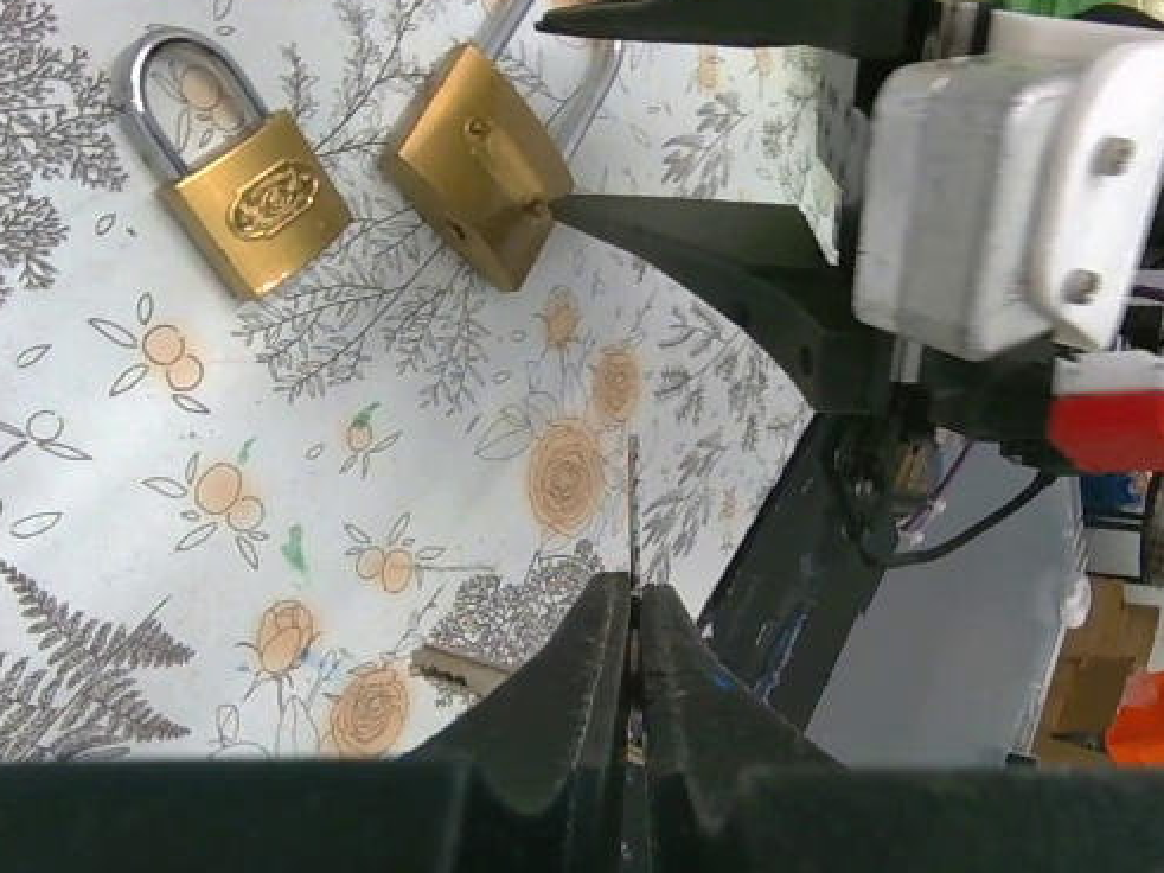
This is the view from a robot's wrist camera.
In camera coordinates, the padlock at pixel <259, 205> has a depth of 8.5 inches.
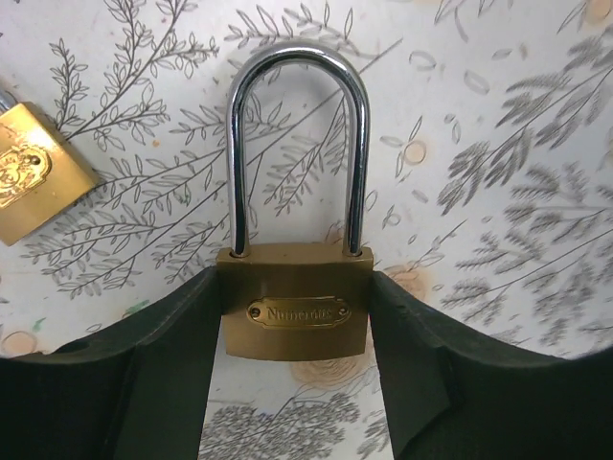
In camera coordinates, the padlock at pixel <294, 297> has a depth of 5.3 inches.
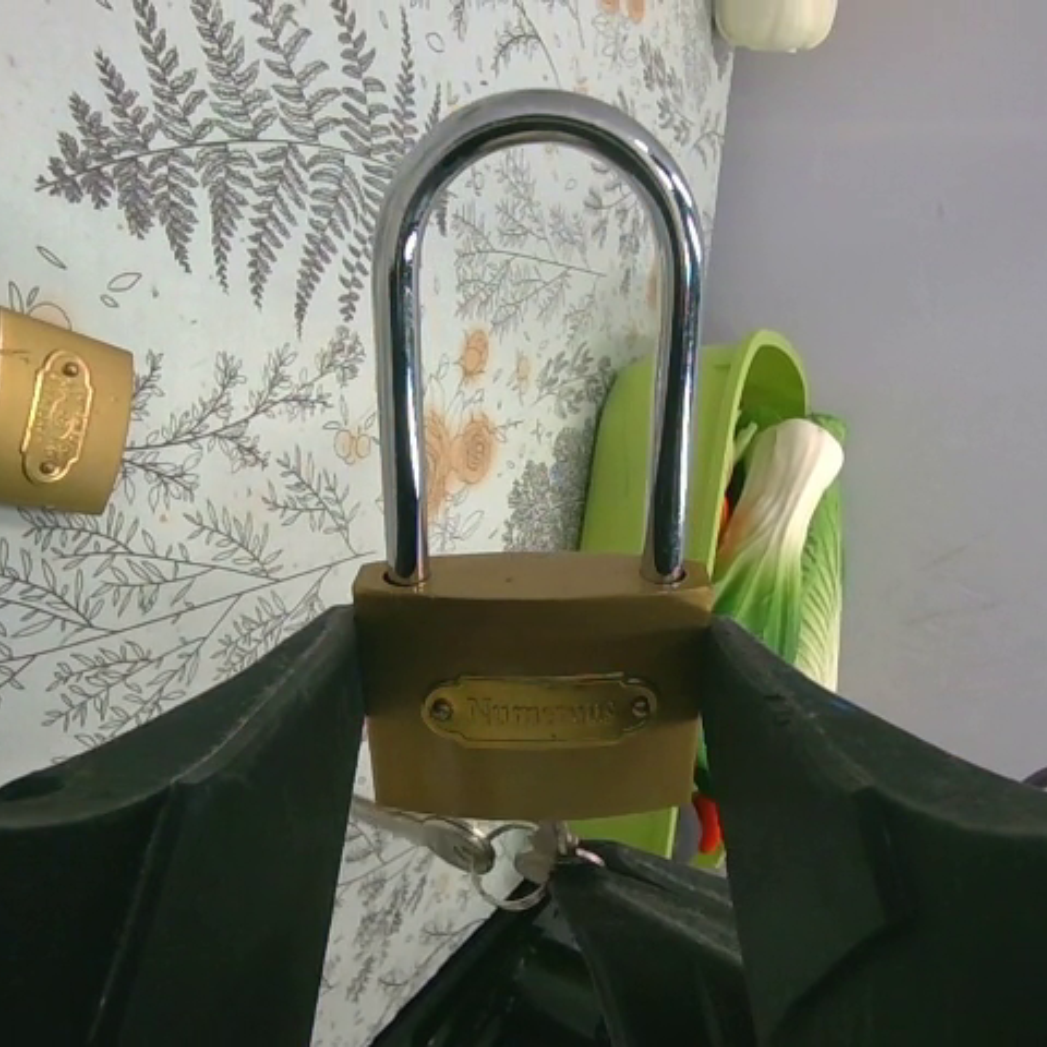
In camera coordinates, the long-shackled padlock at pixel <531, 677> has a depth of 5.4 inches.
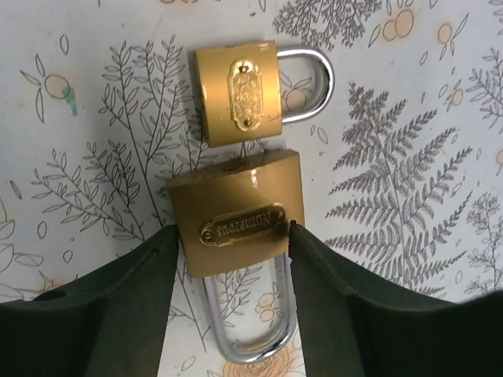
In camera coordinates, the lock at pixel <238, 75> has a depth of 4.9 inches.
